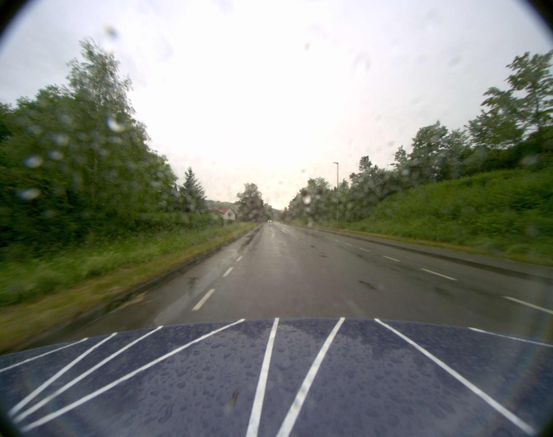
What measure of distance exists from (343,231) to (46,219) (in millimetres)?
19657

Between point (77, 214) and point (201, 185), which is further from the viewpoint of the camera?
point (201, 185)

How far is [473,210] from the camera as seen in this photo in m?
9.72

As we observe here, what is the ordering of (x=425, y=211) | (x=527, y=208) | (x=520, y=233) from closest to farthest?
1. (x=520, y=233)
2. (x=527, y=208)
3. (x=425, y=211)

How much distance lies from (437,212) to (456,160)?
53.0ft

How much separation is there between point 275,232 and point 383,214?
11652mm

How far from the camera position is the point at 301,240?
14262 mm

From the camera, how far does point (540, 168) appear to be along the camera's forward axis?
34.3ft

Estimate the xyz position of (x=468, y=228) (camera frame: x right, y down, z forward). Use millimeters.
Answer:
(8886, 354, 9032)

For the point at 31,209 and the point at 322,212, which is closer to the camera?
the point at 31,209

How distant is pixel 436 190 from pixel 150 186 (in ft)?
69.9

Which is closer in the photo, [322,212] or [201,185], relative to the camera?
[201,185]

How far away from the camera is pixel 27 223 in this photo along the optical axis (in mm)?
6244

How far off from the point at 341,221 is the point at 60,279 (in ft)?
84.8

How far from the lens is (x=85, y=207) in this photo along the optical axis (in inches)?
315

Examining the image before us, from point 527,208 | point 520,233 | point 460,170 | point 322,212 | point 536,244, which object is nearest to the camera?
point 536,244

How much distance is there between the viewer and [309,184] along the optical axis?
146ft

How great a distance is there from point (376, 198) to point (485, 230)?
15.6 metres

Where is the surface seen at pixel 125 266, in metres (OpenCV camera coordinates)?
(-4.18, 1.27, 5.35)

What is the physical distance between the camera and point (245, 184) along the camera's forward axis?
238ft

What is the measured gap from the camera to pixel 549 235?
6569mm

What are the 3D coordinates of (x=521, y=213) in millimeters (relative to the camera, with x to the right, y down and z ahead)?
(9925, -309, 7916)

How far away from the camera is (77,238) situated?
7.96 metres
